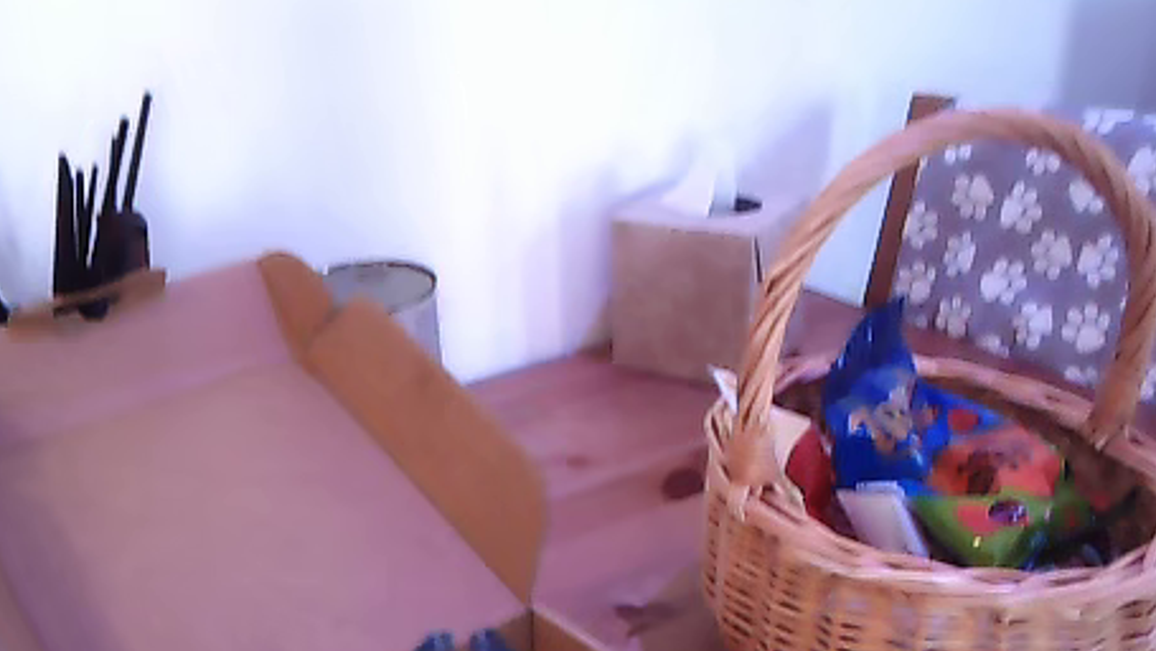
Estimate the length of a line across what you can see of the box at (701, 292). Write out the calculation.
Actual span ≈ 12.0 cm
Edges: (696, 377), (706, 215)
Span in pixels = √((706 - 696)² + (377 - 215)²) = 162 px
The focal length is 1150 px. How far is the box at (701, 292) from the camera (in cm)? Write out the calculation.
Distance = focal length · actual span / span in pixels = 1150 · 12.0 / 162 = 85.2 cm
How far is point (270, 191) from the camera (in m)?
0.753
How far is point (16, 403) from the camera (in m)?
0.548
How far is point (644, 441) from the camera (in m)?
0.776
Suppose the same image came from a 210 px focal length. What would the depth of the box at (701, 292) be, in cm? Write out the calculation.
Distance = focal length · actual span / span in pixels = 210 · 12.0 / 162 = 15.6 cm
